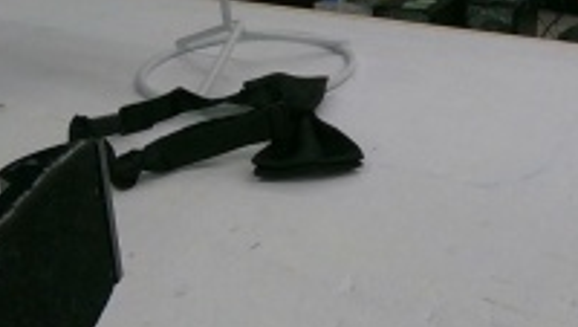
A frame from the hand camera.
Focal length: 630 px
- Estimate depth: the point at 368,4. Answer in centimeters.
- 304.6 centimetres
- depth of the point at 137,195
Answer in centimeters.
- 27.3 centimetres
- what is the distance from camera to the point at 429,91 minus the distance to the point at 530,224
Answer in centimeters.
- 12.2 centimetres
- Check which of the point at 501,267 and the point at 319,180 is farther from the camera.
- The point at 319,180
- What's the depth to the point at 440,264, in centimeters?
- 21.3 centimetres
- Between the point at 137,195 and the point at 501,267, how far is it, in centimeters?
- 15.2 centimetres
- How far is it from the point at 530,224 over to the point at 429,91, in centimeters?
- 13.8 centimetres
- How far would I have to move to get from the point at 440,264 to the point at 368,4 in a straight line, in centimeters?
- 297.0 centimetres
